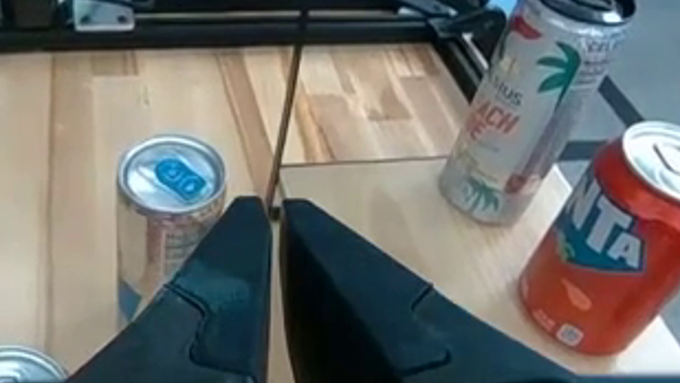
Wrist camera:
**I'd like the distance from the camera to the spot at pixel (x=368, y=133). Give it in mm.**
roughly 584 millimeters

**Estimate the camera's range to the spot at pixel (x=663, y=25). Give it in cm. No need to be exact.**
roughly 253 centimeters

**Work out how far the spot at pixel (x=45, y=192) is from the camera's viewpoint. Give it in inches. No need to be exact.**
roughly 19 inches

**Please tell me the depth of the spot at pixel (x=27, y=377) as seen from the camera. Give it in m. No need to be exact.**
roughly 0.26 meters

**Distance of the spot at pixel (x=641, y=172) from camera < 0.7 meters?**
yep

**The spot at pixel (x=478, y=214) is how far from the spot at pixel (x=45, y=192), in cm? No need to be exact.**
roughly 29 centimeters

